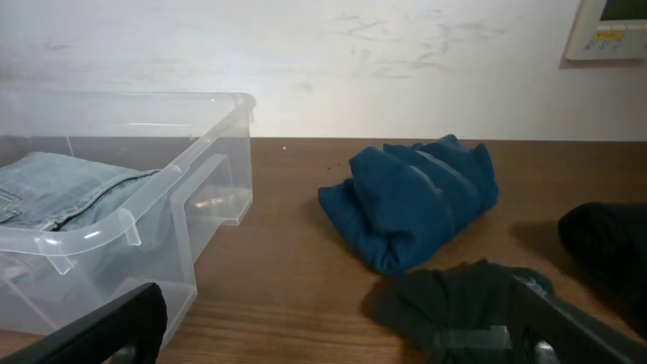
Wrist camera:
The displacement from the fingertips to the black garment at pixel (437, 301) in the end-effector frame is 9.1 centimeters right, 12.1 centimeters down and 12.2 centimeters forward.
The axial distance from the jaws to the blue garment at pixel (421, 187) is 20.4 centimeters.
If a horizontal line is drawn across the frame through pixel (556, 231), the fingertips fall below it.
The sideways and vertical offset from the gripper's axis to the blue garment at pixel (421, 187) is 9.2 centimeters right and 6.1 centimeters down.
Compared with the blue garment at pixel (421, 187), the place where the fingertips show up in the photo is lower.
